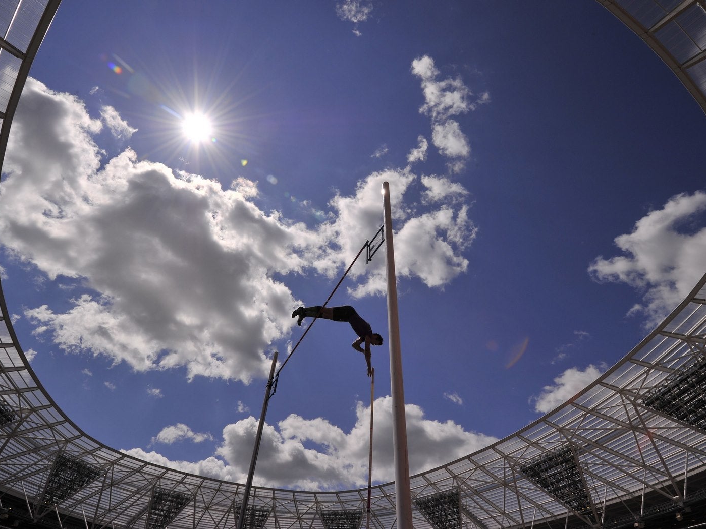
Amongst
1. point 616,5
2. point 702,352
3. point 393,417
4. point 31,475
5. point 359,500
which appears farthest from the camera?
point 359,500

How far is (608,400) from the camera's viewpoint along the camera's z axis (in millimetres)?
22512

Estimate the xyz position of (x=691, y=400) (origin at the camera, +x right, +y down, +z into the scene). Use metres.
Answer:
(14.95, 5.98, 19.62)

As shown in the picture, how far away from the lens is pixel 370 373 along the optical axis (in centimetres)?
872

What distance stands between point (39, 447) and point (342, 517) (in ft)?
68.1

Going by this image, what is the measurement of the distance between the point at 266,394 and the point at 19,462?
23633 millimetres

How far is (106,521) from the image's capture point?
32361 mm

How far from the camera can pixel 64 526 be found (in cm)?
3257

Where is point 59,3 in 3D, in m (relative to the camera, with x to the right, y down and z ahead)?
(-7.21, -6.43, 11.05)

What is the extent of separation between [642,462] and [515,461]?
6534mm

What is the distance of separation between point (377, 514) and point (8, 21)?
120ft

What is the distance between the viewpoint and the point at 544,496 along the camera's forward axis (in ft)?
95.2

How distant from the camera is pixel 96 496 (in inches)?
1263

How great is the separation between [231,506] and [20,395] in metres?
16.9

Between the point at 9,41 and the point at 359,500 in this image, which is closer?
the point at 9,41

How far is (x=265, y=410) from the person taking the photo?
47.9 feet

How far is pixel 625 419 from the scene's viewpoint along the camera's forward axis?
23221 mm

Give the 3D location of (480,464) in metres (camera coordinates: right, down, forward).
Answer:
(7.88, 12.36, 27.61)

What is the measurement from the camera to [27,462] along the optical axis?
28129mm

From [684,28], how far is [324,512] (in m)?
34.9

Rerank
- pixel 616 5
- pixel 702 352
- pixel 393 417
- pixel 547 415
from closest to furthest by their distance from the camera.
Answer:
pixel 393 417 → pixel 616 5 → pixel 702 352 → pixel 547 415

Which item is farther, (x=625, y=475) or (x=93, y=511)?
(x=93, y=511)

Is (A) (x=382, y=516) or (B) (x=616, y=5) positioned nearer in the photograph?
(B) (x=616, y=5)
